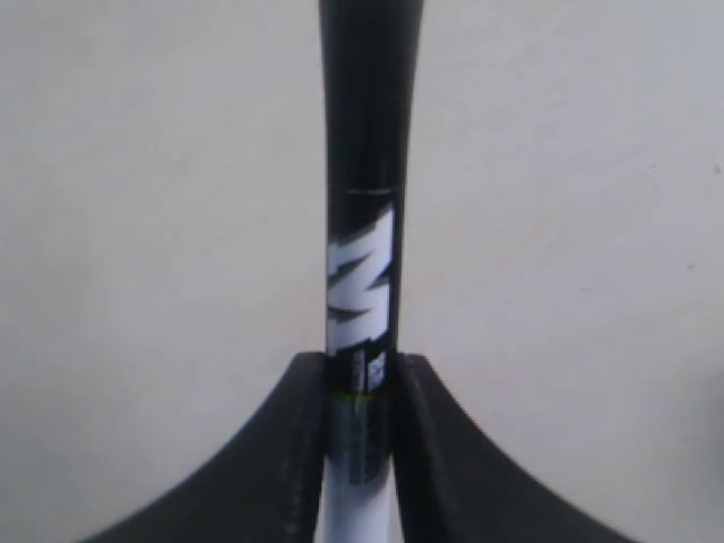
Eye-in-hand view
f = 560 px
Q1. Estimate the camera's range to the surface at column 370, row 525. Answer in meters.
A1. 0.118

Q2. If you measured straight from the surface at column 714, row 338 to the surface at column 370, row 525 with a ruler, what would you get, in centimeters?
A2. 17.4

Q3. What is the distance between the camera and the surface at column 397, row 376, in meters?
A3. 0.105

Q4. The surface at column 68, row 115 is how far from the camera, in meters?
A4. 0.220

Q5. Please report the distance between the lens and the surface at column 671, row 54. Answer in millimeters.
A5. 215

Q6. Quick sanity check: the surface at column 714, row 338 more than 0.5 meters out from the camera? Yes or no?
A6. No.

